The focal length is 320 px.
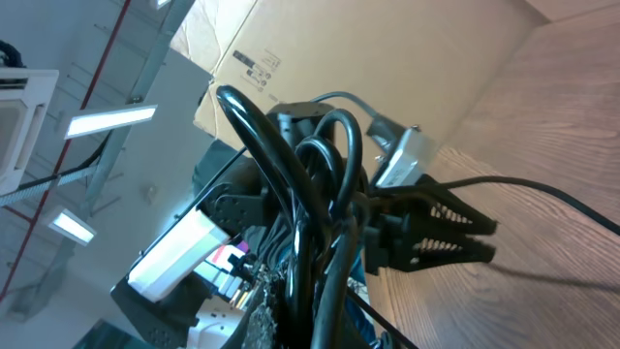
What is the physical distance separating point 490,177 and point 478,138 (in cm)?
17.6

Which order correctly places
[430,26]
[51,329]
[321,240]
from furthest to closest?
1. [51,329]
2. [430,26]
3. [321,240]

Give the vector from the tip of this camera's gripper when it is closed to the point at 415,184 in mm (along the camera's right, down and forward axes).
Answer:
(97, -24, 188)

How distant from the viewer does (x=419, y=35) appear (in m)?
0.881

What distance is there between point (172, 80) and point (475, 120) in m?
3.270

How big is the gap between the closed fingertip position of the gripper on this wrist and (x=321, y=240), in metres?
0.015

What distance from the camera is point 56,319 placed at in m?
3.889

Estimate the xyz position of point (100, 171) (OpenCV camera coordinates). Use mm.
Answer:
(-2315, -18, 3491)

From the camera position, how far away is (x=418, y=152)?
242 mm

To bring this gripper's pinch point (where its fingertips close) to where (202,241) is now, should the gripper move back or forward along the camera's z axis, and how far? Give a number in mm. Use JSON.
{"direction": "forward", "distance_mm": 265}

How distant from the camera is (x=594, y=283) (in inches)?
14.18

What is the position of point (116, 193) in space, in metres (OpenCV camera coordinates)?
(-2.201, 0.238, 3.609)

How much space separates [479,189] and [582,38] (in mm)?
369

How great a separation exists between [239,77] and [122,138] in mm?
3117

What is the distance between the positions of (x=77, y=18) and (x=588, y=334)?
403.2 centimetres

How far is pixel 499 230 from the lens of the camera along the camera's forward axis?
1.766 ft

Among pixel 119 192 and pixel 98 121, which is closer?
pixel 98 121

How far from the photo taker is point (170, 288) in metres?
0.413

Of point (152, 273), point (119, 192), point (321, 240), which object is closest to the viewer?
point (321, 240)

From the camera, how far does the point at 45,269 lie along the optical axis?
374.8 centimetres

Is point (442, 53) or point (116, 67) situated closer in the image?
point (442, 53)

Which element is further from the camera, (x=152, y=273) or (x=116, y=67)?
(x=116, y=67)

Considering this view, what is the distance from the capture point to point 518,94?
2.387 ft

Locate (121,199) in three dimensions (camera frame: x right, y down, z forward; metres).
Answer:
(-2.151, 0.306, 3.620)

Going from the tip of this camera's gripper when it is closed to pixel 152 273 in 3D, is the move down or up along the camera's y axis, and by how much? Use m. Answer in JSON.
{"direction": "down", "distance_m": 0.094}

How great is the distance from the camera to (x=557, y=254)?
418 mm

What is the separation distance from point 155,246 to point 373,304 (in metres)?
0.565
